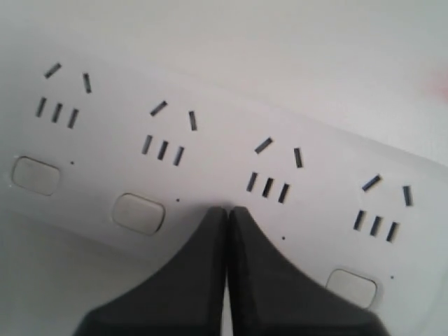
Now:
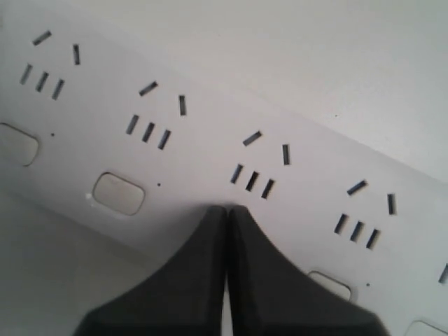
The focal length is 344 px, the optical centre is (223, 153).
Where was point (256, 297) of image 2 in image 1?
on the gripper
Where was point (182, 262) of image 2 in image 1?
on the gripper
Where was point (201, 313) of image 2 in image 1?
on the gripper
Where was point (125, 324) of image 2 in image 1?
on the gripper
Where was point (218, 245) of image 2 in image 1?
on the gripper
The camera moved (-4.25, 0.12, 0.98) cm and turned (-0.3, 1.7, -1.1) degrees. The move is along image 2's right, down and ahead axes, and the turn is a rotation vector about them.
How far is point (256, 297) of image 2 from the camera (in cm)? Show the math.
Same point in image 1: it moves with the camera, so can't triangulate
Depth: about 6.3 cm
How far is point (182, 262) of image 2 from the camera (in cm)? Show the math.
Same point in image 1: it moves with the camera, so can't triangulate
Depth: about 8.0 cm
